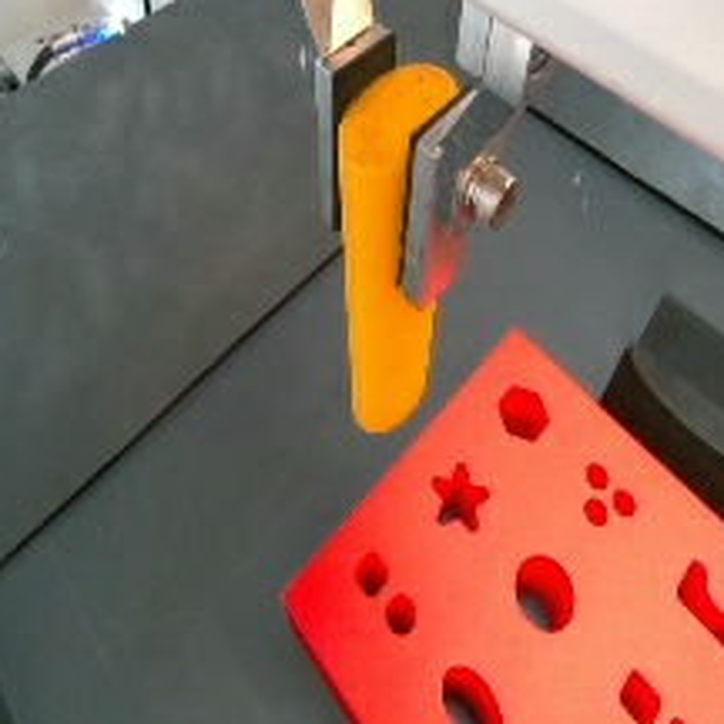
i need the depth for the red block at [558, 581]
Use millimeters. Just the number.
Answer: 334
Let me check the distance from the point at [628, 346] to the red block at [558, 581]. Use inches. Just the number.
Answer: 5.4
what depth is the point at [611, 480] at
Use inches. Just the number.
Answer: 13.8
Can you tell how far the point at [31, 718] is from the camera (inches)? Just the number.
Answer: 13.1
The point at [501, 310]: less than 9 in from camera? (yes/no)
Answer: no
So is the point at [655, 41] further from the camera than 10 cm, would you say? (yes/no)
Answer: no
